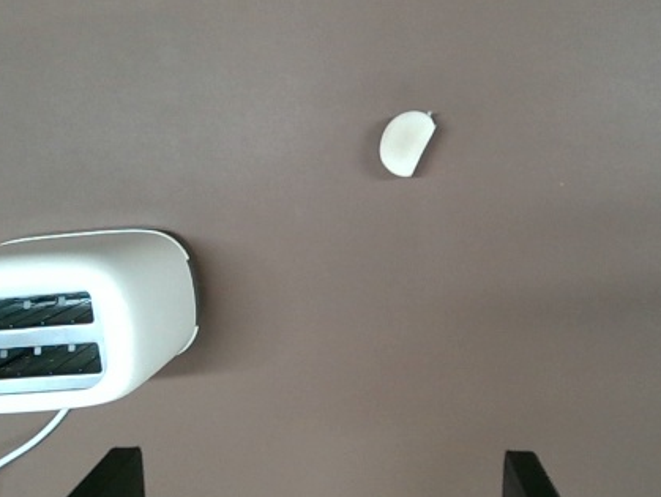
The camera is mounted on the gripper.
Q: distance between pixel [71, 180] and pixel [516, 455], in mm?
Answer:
599 millimeters.
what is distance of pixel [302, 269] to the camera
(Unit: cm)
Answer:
63.0 centimeters.
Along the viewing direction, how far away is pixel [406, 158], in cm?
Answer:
58.7 centimeters.
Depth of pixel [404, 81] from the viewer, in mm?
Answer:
593 millimeters.
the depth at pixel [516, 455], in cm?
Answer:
14.1 centimeters.
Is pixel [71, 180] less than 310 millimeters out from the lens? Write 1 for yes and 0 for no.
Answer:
0
